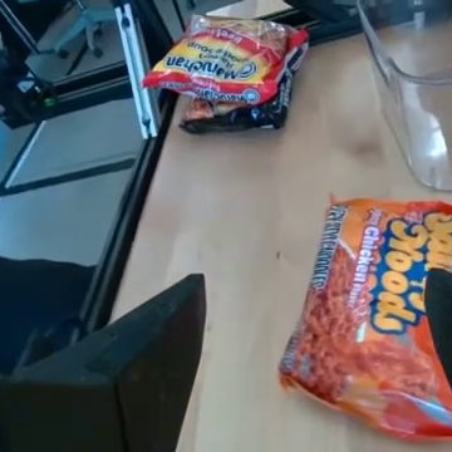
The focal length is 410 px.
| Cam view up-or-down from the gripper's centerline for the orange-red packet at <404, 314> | down |
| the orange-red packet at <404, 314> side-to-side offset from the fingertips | right by 6.2 cm |
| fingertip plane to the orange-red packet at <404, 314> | 9.4 cm |
